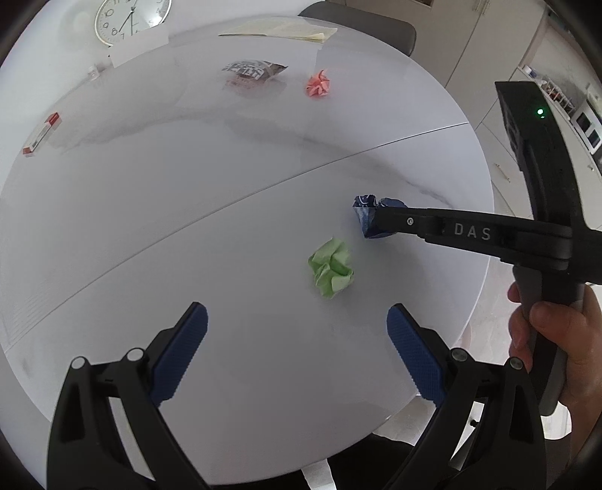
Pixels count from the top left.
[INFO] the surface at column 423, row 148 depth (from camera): 0.27m
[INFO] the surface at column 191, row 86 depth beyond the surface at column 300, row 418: 0.15m
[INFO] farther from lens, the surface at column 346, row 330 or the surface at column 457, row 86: The surface at column 457, row 86
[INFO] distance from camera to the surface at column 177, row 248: 0.19m
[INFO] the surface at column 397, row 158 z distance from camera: 0.26m
